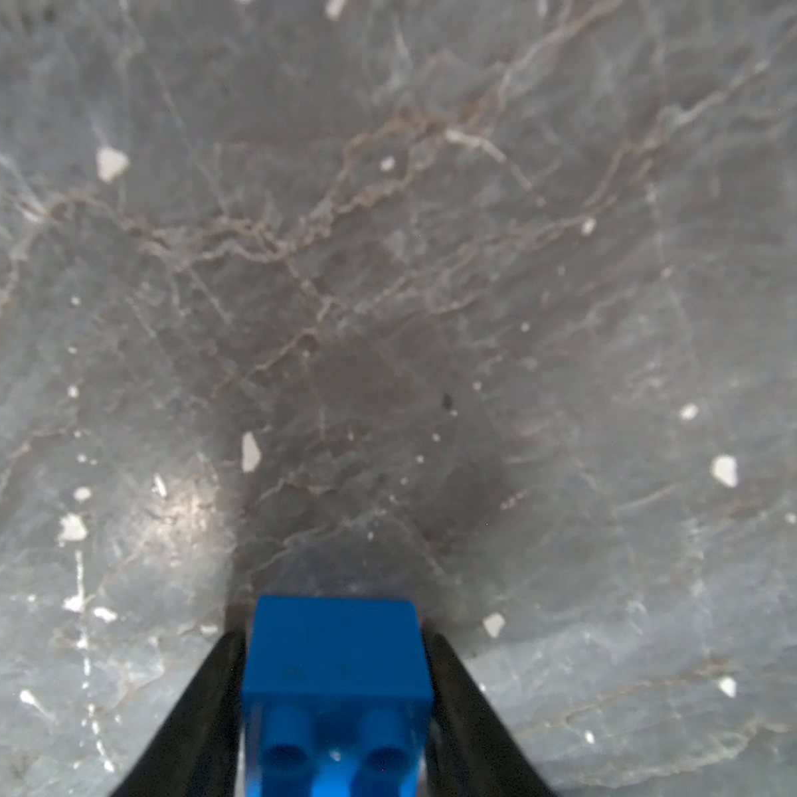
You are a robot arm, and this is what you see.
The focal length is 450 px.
What distance is the blue lego brick from the robot's fingertips?
Answer:
23 mm
